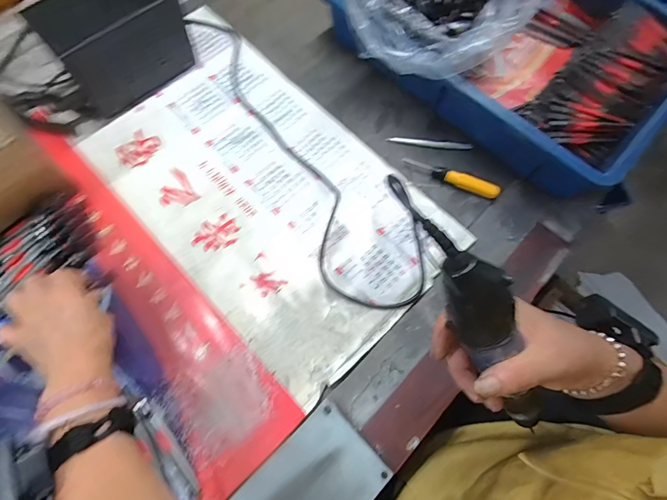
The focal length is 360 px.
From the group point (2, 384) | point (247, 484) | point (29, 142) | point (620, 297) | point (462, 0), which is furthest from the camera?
point (620, 297)

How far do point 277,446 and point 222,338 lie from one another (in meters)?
0.124

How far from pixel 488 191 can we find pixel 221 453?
0.412m

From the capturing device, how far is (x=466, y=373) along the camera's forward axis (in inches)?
11.05

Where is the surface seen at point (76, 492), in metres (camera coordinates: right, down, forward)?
(-0.174, 0.164, 0.244)

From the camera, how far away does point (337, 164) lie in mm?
468

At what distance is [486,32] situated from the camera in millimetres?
382

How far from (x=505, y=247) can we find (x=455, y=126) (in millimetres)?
171

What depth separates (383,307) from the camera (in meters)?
0.404

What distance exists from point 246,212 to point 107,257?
0.170 meters

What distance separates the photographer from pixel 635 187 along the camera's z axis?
3.442ft

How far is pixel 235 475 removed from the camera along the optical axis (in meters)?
0.348

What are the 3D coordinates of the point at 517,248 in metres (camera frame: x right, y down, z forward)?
(0.214, -0.001, 0.423)

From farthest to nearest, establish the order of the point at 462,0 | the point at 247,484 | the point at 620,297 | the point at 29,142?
1. the point at 620,297
2. the point at 462,0
3. the point at 29,142
4. the point at 247,484

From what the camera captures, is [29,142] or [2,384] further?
[29,142]

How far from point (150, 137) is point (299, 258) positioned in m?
0.263

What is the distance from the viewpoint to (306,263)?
425 mm

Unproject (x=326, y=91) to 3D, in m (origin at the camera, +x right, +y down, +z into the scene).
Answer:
(-0.010, -0.216, 0.495)

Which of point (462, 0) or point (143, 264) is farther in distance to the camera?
point (462, 0)

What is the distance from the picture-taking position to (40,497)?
0.241 metres

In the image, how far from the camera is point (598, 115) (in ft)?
1.339

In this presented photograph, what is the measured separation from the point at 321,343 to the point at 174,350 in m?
0.159

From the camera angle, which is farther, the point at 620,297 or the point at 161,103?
the point at 620,297
